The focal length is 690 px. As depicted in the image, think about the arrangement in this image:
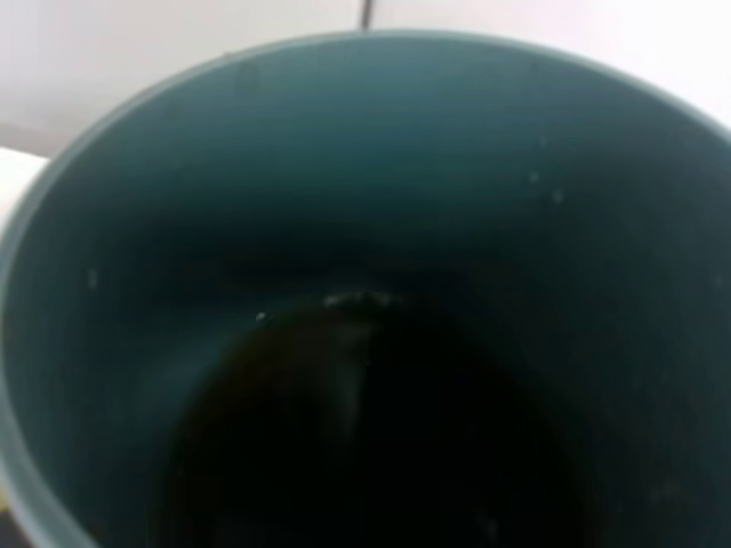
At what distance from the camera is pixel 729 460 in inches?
3.62

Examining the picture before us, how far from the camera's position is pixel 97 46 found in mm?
323
